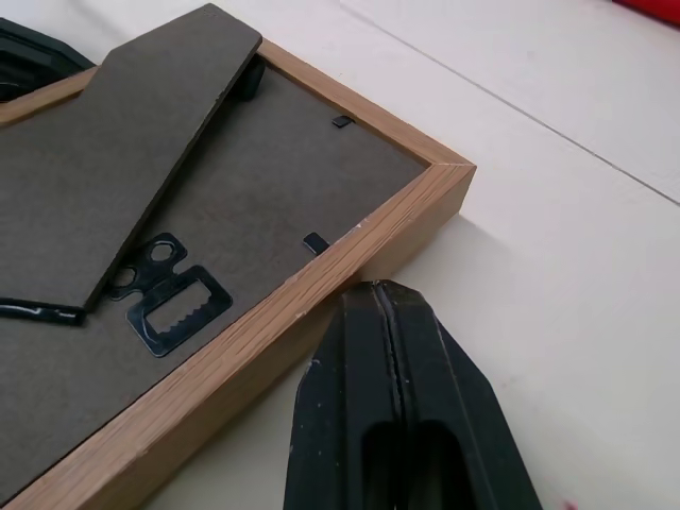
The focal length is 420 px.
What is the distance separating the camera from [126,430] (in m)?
0.08

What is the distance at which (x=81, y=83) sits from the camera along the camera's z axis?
0.14 m

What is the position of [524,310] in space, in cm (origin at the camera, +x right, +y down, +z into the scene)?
(5.3, 1.6, 11.7)

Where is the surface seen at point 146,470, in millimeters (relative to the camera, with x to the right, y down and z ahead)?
(-36, 41, 78)

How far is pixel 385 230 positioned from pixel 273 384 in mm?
46

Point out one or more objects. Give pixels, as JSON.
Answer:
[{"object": "sawtooth hanger", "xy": [169, 301]}]

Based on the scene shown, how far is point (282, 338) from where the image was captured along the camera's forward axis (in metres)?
0.09

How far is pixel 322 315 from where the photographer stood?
9.5 centimetres

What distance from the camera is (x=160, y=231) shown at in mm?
109

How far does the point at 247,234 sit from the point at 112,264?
33 millimetres

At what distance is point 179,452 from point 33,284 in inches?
2.05

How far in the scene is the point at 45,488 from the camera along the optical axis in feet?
0.24

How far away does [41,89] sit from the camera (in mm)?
141

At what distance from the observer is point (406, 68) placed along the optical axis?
19.7 cm

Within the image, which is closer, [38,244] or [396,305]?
[396,305]

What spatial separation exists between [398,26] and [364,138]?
0.13 metres

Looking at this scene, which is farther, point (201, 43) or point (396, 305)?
point (201, 43)

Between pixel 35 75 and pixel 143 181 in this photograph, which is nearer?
pixel 143 181
